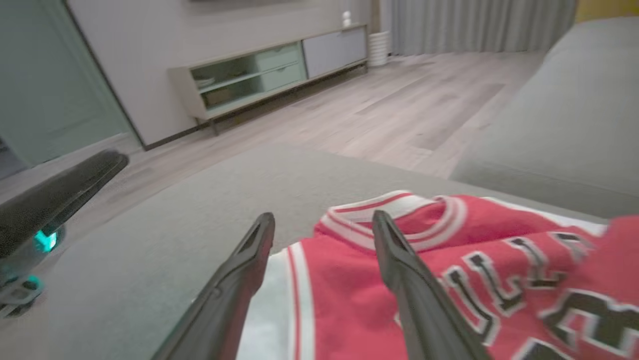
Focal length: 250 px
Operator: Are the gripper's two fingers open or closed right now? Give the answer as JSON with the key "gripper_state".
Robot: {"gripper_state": "open"}
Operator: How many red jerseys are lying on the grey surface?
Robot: There is one red jersey.
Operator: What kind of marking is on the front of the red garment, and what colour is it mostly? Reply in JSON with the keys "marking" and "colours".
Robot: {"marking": "large block lettering", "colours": ["black", "white"]}
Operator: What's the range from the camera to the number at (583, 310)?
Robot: Approximately 14.3 centimeters.
